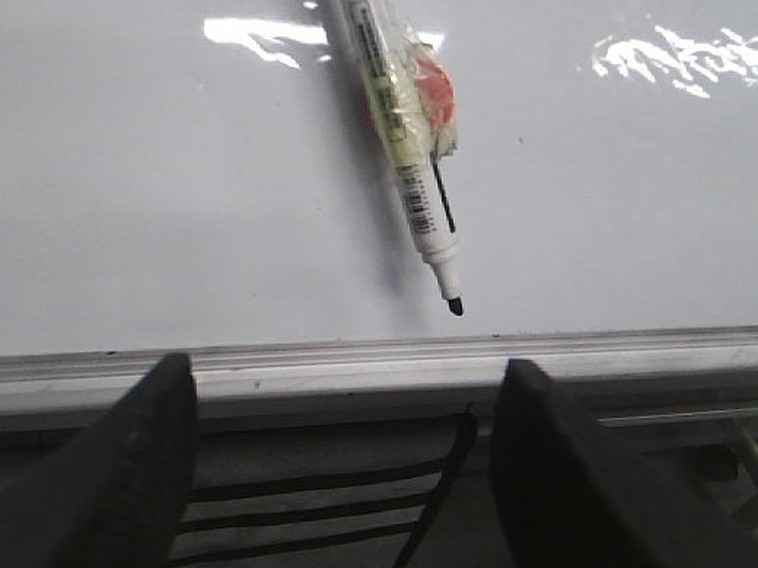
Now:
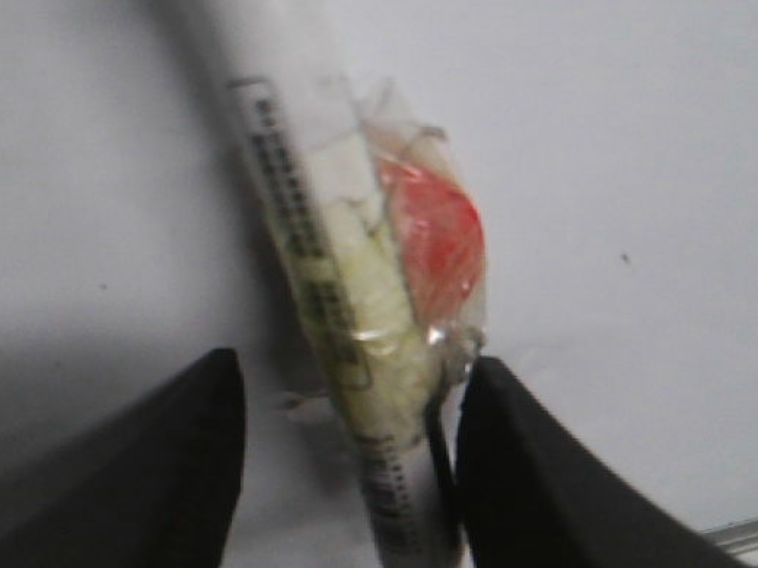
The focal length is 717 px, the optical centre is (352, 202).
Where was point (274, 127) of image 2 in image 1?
[367, 20]
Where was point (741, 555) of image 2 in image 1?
[576, 348]
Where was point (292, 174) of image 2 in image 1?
[373, 39]
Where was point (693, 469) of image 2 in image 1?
[544, 277]
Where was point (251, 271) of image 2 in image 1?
[337, 108]
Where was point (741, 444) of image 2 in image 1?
[570, 266]
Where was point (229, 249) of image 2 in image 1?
[329, 95]
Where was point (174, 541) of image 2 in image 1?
on the gripper
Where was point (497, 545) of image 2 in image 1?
on the gripper
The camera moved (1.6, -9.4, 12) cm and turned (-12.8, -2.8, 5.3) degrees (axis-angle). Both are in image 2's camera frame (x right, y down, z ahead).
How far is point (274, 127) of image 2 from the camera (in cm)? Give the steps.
Same point in image 1: (367, 20)
Lens distortion: small
With the camera's turn undone = (367, 20) rotated by (12.8, 2.8, -5.3) degrees = (379, -167)
Parallax in y = -167 - 127 = -294 px
Pixels from centre = -167 - 202 = -369 px
Depth = (focal length * move down - pixels from centre * move ahead) / parallax = (717 * (-9.4) - (-369) * 12) / (-294) = (-6739.8 - (-4428)) / (-294) = -2311.8 / (-294) = 7.9 cm
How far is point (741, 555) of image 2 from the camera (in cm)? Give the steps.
Same point in image 1: (576, 348)
Lens distortion: small
With the camera's turn undone = (576, 348) rotated by (12.8, 2.8, -5.3) degrees = (616, 164)
Parallax in y = 164 - 555 = -391 px
Pixels from centre = 164 - 202 = -38 px
Depth = (focal length * move down - pixels from centre * move ahead) / parallax = (717 * (-9.4) - (-38) * 12) / (-391) = (-6739.8 - (-456)) / (-391) = -6283.8 / (-391) = 16.1 cm
